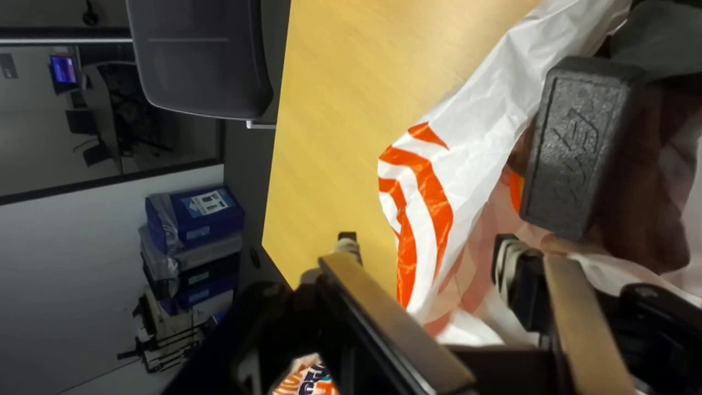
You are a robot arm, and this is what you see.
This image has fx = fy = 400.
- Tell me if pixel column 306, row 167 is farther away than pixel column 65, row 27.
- No.
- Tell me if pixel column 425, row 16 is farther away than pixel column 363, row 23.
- No.
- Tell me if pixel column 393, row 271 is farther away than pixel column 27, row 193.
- No.
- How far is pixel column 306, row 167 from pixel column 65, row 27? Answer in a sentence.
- The actual distance between pixel column 306, row 167 and pixel column 65, row 27 is close to 2.931 meters.
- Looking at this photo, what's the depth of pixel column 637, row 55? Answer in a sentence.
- From where the picture was taken, pixel column 637, row 55 is about 0.303 meters away.
